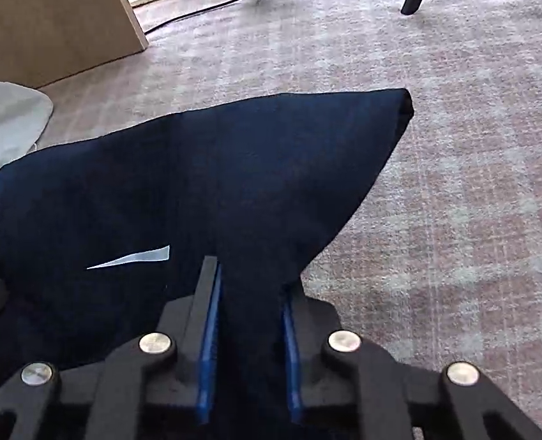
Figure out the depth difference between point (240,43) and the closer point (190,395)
12.0 in

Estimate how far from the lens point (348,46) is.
12.7 in

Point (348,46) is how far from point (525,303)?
10.1 in

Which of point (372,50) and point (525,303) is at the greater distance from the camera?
point (372,50)

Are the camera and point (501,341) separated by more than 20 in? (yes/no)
no

